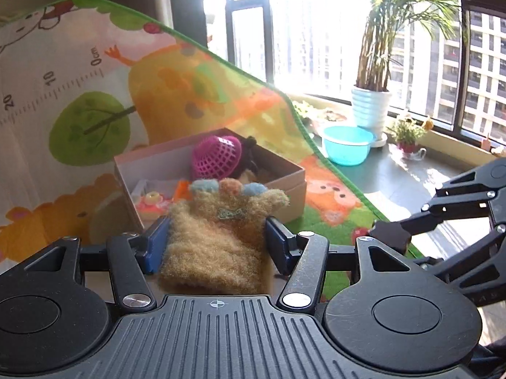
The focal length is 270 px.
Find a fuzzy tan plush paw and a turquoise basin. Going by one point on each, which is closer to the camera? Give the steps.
Fuzzy tan plush paw: at (215, 232), depth ≈ 13.3 cm
Turquoise basin: at (348, 145), depth ≈ 146.8 cm
Depths: 13.3 < 146.8
Closer: fuzzy tan plush paw
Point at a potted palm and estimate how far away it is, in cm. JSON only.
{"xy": [372, 105], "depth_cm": 154.3}
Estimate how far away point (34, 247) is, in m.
0.294
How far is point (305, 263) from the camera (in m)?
0.078
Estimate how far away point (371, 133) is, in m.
1.613
